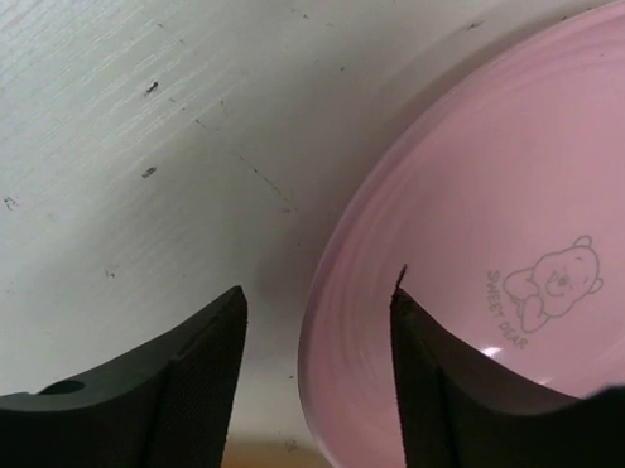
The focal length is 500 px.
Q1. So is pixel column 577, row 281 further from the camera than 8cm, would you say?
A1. yes

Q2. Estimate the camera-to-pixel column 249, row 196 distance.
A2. ~14.1cm

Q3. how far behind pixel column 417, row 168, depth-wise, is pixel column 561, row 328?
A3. ~4.9cm

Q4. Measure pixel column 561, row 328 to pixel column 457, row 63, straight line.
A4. ~12.2cm

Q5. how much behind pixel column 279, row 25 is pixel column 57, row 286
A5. ~2.1cm

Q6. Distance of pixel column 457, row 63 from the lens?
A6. ~13.5cm

